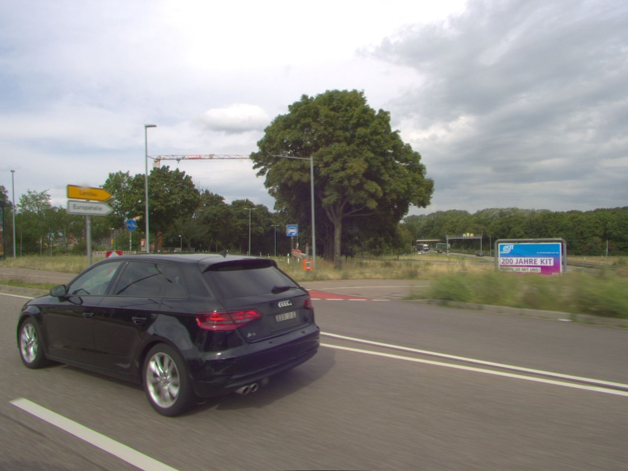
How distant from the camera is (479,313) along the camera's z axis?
9.20m

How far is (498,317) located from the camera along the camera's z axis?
8501 millimetres

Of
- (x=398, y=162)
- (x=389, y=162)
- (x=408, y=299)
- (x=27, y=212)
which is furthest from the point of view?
(x=27, y=212)

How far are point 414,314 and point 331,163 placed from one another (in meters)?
20.3

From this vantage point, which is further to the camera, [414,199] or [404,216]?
[404,216]

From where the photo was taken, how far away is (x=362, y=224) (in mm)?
31699

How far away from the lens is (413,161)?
85.3 feet

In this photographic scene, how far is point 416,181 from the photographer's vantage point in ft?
83.8

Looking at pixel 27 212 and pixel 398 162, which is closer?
pixel 398 162

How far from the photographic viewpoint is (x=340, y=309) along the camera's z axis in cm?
942

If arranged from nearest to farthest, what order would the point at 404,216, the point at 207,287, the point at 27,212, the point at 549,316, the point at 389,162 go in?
the point at 207,287
the point at 549,316
the point at 389,162
the point at 404,216
the point at 27,212

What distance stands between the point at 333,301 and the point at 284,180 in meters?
15.3

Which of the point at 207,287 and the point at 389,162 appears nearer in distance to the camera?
the point at 207,287

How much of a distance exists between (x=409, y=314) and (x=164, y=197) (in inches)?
2179

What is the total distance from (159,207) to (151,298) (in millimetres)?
56812

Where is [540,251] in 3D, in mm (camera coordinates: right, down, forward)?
(29787, 1950, 50041)

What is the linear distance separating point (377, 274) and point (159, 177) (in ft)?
168

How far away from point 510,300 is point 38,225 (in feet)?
206

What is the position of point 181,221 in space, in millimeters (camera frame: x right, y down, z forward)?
(-25189, -2484, 73844)

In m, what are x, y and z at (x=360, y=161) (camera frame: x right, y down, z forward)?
(2.79, -4.23, 23.02)

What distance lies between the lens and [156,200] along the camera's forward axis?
56.7 m

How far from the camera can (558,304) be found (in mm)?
8749

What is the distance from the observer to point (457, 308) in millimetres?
9918
